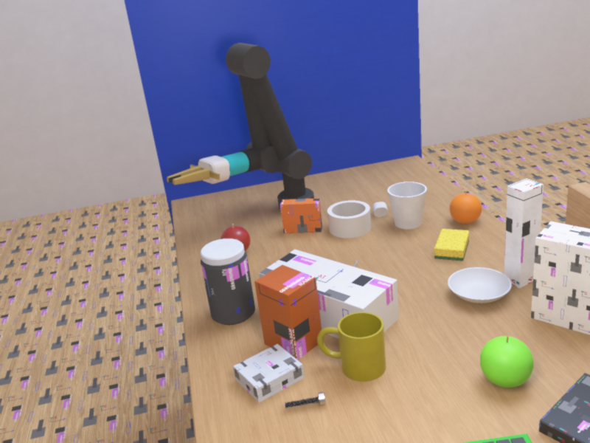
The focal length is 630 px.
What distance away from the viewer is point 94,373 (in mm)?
2171

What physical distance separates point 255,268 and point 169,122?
52.1cm

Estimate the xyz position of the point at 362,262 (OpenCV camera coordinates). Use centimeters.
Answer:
(13.8, 8.4, 129.1)

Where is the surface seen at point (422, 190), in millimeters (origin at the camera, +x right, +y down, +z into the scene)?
(283, -70, 1407)

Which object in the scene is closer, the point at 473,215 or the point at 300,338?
the point at 300,338

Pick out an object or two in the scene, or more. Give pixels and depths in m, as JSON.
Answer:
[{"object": "mug", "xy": [358, 351], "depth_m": 0.940}, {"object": "sponge", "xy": [451, 244], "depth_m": 1.265}, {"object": "box", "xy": [301, 215], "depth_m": 1.423}]

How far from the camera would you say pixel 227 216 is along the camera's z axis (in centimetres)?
156.9

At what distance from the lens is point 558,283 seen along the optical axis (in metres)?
1.00

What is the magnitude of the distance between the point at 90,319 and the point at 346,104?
1.42 meters

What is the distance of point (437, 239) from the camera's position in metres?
1.29

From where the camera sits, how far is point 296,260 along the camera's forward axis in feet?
3.82

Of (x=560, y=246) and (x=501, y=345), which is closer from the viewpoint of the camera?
(x=501, y=345)

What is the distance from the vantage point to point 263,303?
3.371ft

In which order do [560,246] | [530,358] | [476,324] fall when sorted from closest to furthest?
[530,358] → [560,246] → [476,324]

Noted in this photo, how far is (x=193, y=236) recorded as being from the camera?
1.49m

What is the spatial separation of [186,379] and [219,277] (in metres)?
1.11

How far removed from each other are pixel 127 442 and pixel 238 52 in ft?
3.90

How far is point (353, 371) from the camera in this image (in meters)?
0.96
